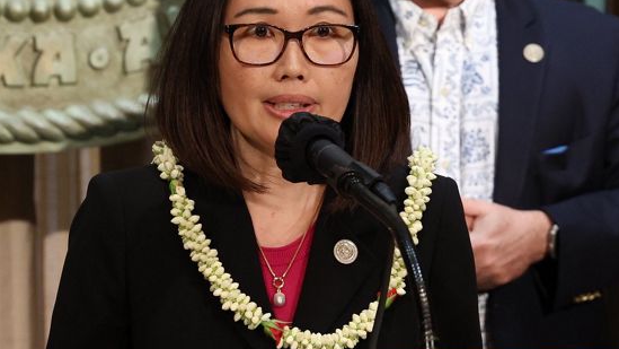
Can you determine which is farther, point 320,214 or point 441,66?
point 441,66

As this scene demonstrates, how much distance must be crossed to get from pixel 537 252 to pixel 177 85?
1.59m

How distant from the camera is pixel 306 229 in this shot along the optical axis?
4.42 meters

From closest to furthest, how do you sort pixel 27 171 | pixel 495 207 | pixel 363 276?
pixel 363 276
pixel 495 207
pixel 27 171

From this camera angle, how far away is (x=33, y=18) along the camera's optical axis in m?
6.67

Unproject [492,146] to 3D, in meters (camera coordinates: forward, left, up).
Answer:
(6.31, -0.36, 0.05)

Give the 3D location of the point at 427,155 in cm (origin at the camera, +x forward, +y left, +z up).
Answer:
(463, -17, 3)

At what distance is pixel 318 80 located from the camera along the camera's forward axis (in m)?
4.40

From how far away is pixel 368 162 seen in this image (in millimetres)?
4597

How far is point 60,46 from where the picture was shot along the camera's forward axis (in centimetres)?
669

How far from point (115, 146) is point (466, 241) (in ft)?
8.75

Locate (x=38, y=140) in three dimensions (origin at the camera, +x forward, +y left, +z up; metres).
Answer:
(6.66, 0.55, 0.07)

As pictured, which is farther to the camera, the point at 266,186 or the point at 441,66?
the point at 441,66

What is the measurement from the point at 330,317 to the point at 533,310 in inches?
81.5

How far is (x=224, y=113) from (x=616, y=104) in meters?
2.02

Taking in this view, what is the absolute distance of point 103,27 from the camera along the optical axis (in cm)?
671

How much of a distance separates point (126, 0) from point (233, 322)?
2631 mm

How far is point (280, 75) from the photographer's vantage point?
437cm

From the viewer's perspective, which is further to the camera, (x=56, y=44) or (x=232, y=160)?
(x=56, y=44)

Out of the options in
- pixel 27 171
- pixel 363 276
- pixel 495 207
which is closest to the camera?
pixel 363 276

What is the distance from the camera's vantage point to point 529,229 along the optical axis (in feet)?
19.5

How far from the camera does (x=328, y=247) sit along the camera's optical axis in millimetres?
4259

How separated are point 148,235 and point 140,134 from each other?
249 cm
